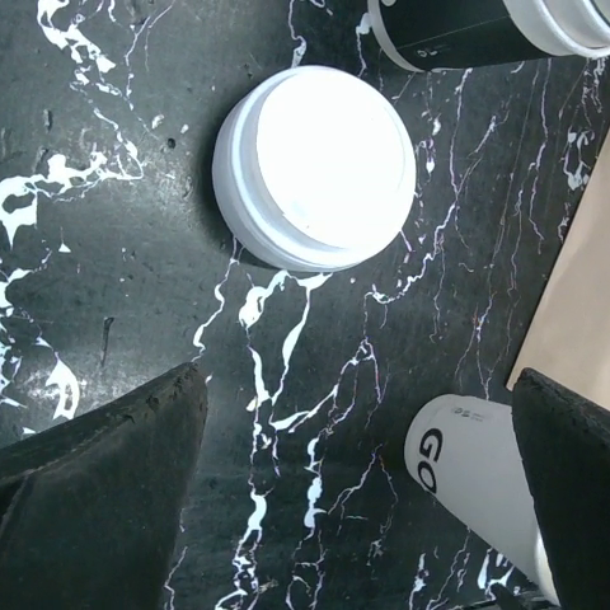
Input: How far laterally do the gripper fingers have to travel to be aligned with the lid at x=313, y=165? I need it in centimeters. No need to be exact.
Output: 2 left
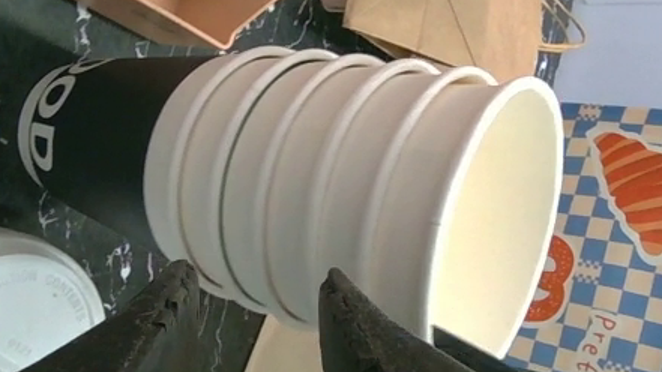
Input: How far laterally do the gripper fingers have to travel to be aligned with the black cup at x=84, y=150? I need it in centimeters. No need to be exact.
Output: 6 left
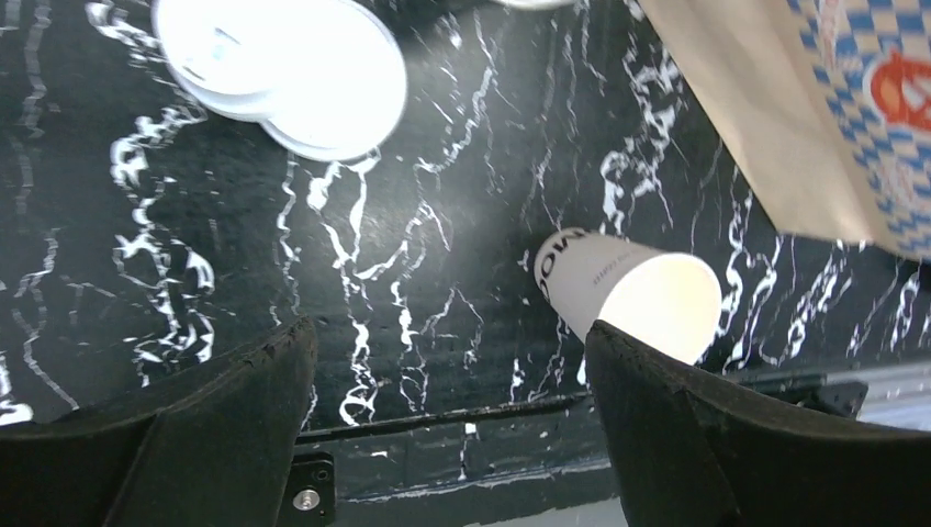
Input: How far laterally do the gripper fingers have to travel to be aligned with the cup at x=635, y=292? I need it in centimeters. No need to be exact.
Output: 11 right
